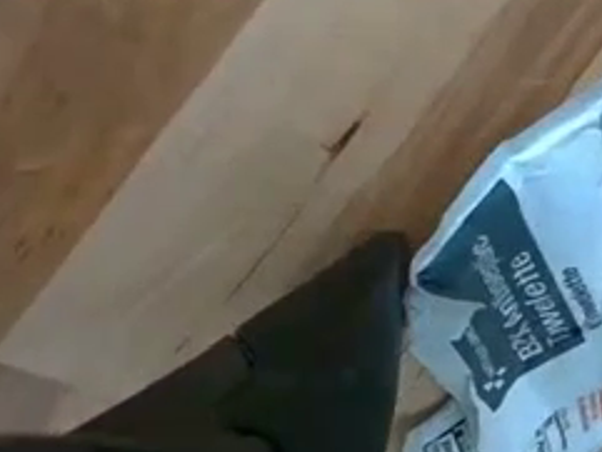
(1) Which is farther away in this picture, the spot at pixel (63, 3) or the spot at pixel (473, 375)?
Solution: spot at pixel (473, 375)
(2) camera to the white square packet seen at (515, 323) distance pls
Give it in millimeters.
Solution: 111
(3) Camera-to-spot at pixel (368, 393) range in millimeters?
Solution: 88
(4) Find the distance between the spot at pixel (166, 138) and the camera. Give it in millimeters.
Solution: 86
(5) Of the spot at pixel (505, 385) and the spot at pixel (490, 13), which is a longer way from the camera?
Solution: spot at pixel (505, 385)
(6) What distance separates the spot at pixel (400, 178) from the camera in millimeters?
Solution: 98
